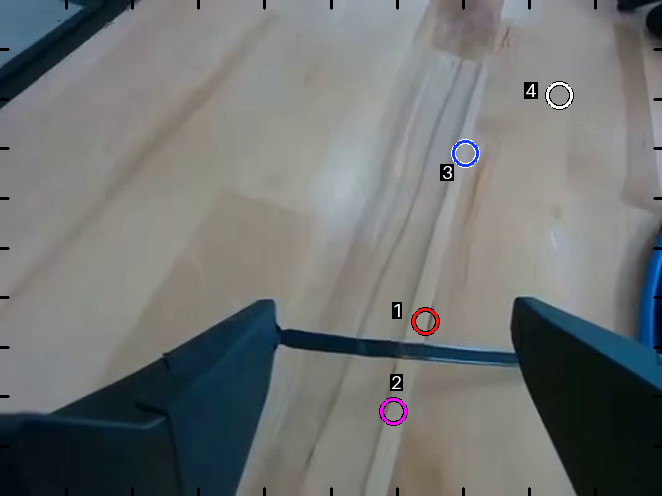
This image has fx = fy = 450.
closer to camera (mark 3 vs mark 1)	mark 1
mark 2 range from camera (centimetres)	13.5
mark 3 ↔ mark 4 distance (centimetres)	7.9
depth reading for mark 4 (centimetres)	23.3
